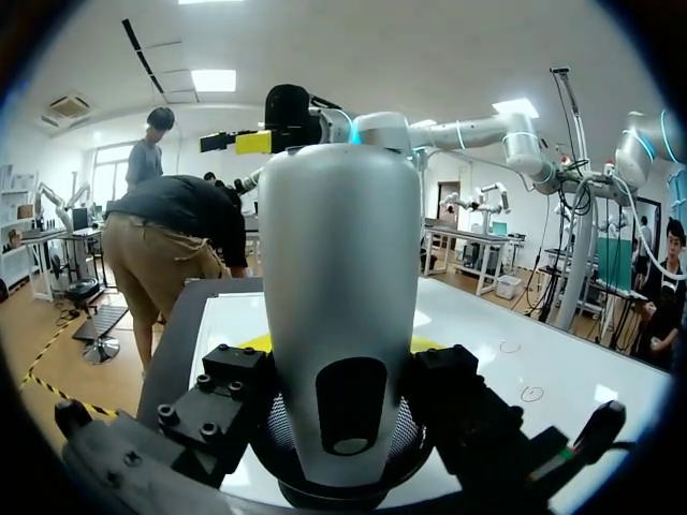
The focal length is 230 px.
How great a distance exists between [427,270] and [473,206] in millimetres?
1251

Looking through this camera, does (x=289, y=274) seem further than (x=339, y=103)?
No

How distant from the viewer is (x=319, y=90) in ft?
8.55

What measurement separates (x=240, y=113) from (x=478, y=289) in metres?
4.53

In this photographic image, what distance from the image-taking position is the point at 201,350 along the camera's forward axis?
22.8cm

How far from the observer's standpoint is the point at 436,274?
354.0cm

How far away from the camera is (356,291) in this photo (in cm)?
7.4

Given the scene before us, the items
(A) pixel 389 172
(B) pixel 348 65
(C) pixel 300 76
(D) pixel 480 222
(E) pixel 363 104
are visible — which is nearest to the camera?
(A) pixel 389 172

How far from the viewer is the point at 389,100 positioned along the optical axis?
9.087ft

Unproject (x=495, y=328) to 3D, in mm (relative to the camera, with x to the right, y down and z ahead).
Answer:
(275, 141, 327)

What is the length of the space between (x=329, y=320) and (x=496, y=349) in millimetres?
327

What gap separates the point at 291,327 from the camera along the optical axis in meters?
0.08

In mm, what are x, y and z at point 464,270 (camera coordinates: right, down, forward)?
(2205, 355, 3725)

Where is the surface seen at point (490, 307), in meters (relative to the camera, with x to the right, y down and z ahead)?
(0.333, 0.127, 0.427)

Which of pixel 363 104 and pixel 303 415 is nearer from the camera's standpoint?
pixel 303 415

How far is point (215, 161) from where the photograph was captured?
3994 millimetres

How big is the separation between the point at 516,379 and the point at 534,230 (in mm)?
5354

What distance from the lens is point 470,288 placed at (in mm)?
2818

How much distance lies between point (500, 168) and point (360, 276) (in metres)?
6.04

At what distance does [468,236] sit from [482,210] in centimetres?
96.2

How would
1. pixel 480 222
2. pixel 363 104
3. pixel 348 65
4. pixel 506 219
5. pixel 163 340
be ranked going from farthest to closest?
pixel 480 222 → pixel 506 219 → pixel 363 104 → pixel 348 65 → pixel 163 340

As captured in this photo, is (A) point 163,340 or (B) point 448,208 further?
(B) point 448,208

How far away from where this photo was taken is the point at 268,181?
0.243 ft
